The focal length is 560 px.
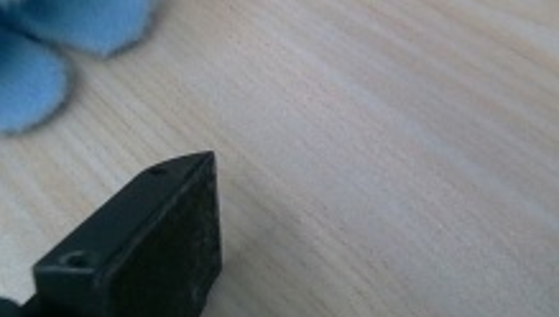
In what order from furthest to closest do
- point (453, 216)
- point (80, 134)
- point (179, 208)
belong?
point (80, 134)
point (453, 216)
point (179, 208)

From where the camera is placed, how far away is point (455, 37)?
12.4 cm

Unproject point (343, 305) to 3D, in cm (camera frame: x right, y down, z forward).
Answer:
(1.2, 2.6, 10.0)

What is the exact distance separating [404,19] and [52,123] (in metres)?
0.081

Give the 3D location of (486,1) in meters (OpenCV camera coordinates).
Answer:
(0.050, -0.038, 0.127)

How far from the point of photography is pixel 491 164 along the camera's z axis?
10.8 cm

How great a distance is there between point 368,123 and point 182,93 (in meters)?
0.042

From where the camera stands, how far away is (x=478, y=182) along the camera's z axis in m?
0.106

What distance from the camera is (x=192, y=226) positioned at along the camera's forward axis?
8.3cm

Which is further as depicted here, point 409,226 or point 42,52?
point 42,52

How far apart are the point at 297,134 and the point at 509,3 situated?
0.061 m

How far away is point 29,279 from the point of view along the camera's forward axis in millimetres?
112

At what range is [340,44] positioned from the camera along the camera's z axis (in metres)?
0.127

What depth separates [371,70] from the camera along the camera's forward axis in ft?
0.403

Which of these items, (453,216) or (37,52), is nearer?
(453,216)

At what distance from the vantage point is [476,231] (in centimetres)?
10.2

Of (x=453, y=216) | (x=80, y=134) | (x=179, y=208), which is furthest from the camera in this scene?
(x=80, y=134)

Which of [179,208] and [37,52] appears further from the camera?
[37,52]

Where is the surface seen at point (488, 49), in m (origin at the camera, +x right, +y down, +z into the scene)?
(0.048, -0.025, 0.121)

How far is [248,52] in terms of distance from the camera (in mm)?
130

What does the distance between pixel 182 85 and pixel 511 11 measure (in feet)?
0.258
